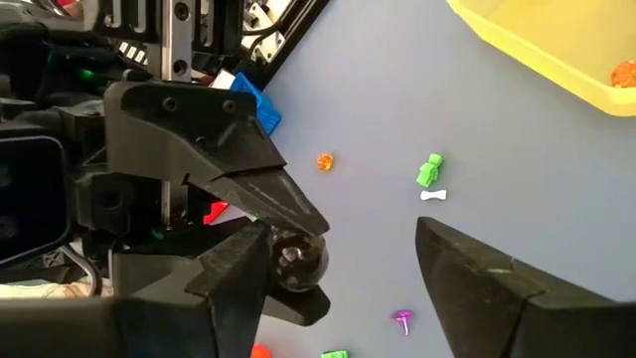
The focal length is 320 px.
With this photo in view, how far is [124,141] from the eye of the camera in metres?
0.106

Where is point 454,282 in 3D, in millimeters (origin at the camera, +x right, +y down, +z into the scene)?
(34, 26, 80)

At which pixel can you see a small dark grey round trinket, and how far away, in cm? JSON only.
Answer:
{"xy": [296, 261], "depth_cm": 9.5}

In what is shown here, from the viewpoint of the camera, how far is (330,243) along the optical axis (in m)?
0.408

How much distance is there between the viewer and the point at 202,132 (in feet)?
0.407

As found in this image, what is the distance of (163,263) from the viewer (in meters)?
0.119

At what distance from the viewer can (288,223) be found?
0.094 meters

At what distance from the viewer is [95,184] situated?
120 millimetres

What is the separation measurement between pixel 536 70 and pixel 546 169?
8.9 cm

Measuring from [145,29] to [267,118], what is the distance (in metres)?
0.405

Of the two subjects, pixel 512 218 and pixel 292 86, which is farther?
pixel 292 86

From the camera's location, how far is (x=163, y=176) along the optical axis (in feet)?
0.366

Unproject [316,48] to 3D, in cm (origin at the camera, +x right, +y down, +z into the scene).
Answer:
(0.0, -21.0, 52.7)

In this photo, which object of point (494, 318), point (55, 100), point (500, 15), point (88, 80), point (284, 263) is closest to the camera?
point (494, 318)

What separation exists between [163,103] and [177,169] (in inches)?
0.93

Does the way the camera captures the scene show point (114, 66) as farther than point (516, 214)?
No

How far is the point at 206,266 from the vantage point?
0.070 metres

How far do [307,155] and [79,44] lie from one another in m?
0.311
